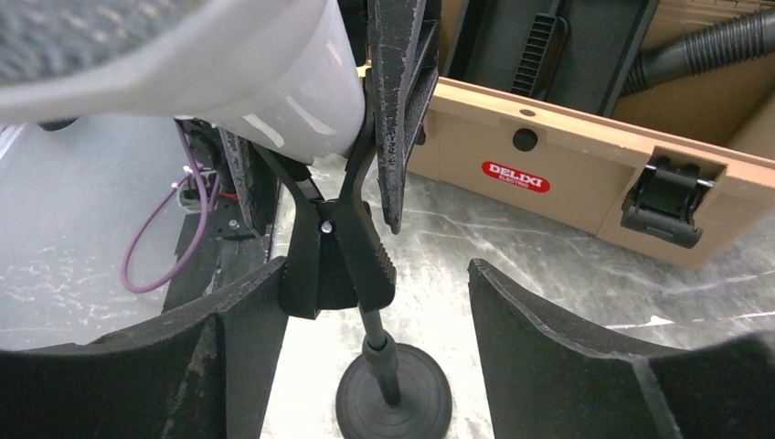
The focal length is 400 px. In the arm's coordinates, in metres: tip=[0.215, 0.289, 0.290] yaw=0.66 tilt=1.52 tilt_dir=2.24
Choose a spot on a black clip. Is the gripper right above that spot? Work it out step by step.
Black clip: at (665, 196)
Going straight down, the gripper lands at: (379, 267)
Error right in the picture ≈ 0.218 m
Error up in the picture ≈ 0.137 m
Picture right, in the arm's axes = (cos(yaw), sin(yaw)) = (cos(0.66), sin(0.66)) = (0.790, 0.613)
Picture up, in the arm's axes = (-sin(yaw), cos(yaw)) = (-0.613, 0.790)
Move = error right × picture right + error up × picture up = 0.218 × (0.790, 0.613) + 0.137 × (-0.613, 0.790) = (0.088, 0.242) m
New position = tip + move = (0.215, 0.289) + (0.088, 0.242) = (0.303, 0.531) m
Distance to move = √(0.088² + 0.242²) = 0.258 m
Lined up (within 0.02 m)? 0.258 ≥ 0.02, so no
